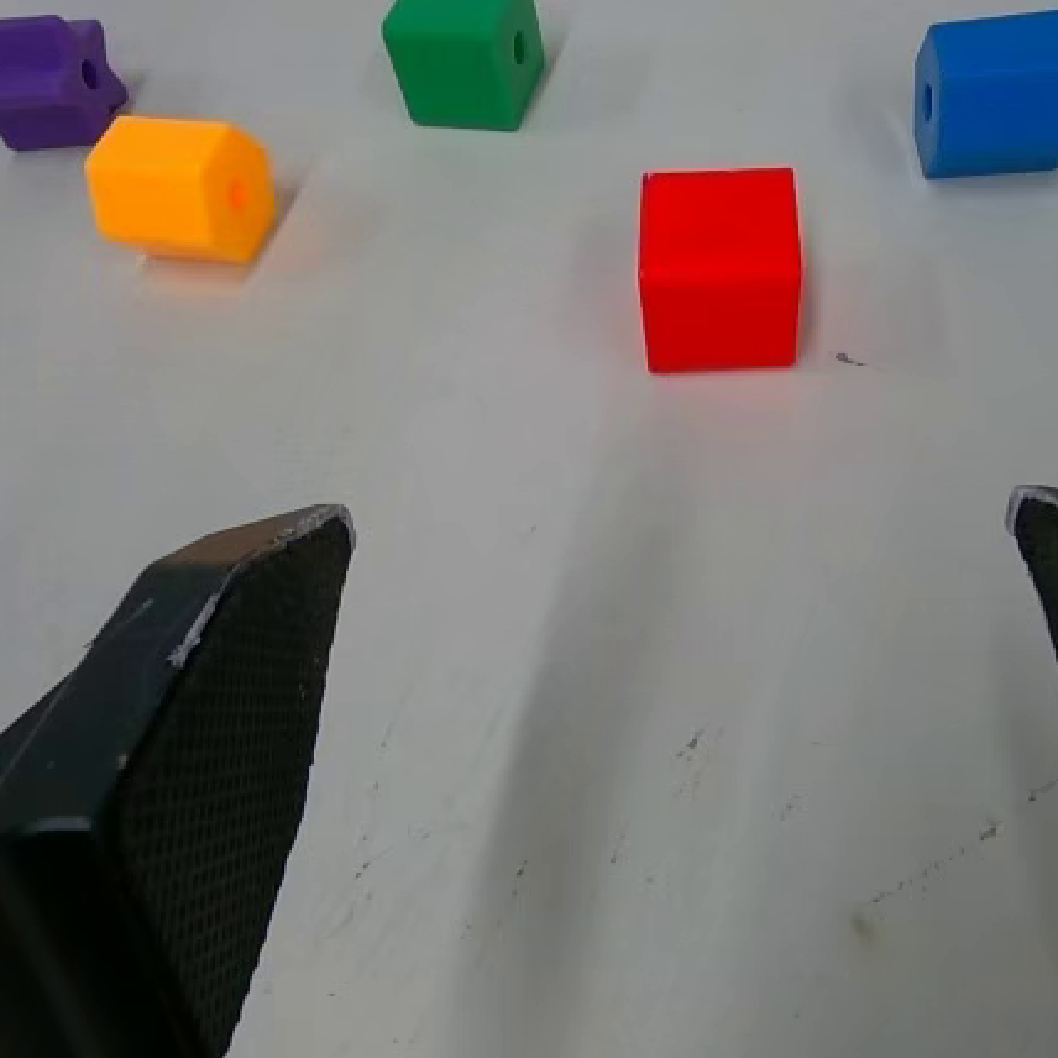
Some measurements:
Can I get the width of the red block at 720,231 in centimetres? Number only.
2.9
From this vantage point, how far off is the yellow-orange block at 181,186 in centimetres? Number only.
20.7
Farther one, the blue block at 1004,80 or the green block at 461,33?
green block
